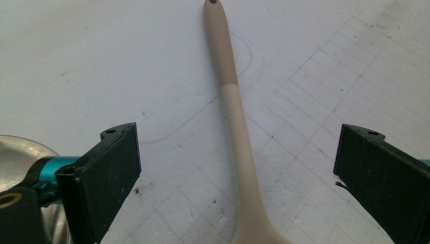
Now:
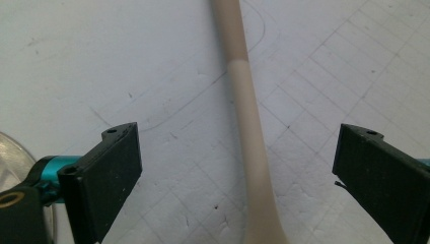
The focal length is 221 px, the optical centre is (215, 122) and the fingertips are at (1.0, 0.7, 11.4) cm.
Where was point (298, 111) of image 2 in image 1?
[280, 123]
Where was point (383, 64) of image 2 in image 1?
[350, 84]
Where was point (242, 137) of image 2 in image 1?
[234, 145]
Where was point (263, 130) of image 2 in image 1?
[251, 139]
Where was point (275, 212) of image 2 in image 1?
[262, 205]
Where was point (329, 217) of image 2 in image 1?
[306, 208]
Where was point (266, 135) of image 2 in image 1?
[254, 144]
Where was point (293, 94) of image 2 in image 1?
[276, 109]
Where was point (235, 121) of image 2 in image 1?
[229, 132]
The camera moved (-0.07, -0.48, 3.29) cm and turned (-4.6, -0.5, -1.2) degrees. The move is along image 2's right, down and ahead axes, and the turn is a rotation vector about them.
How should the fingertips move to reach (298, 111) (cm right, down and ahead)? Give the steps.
In image 1: (280, 123)
Lens distortion: small
Corrected for the turn = (280, 123) rotated by (4.6, 0.5, 1.2) degrees = (282, 107)
Disparity in x = 282 − 298 = -16 px
Pixels from centre = 282 − 215 = 67 px
Depth = (focal length × move right − pixels from centre × move ahead) ÷ disparity = (221 × (-0.07) − 67 × 3.29) ÷ (-16) = (-15.47 − 220.43) ÷ (-16) = -235.9 ÷ (-16) = 14.7 cm
Right of the camera = (x − centre x) × depth ÷ focal length = (298 − 215) × 14.7 ÷ 221 = 5.5 cm
Down from the camera = (y − centre y) × depth ÷ focal length = (111 − 122) × 14.7 ÷ 221 = -0.7 cm
Offset = (right, down, depth) − fingertips = (5.5, -0.7, 14.7) − (1.0, 0.7, 11.4) = (4.5, -1.4, 3.3) cm
Between the fingers? no
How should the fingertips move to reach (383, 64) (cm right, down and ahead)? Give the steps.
In image 1: (350, 84)
Lens distortion: small
Corrected for the turn = (350, 84) rotated by (4.6, 0.5, 1.2) degrees = (356, 68)
Disparity in x = 356 − 383 = -27 px
Pixels from centre = 356 − 215 = 141 px
Depth = (focal length × move right − pixels from centre × move ahead) ÷ disparity = (221 × (-0.07) − 141 × 3.29) ÷ (-27) = (-15.47 − 463.89) ÷ (-27) = -479.36 ÷ (-27) = 17.8 cm
Right of the camera ≈ 13.8 cm
Down from the camera ≈ -4.7 cm
Offset = (right, down, depth) − fingertips = (13.8, -4.7, 17.8) − (1.0, 0.7, 11.4) = (12.8, -5.4, 6.4) cm
Between the fingers? no
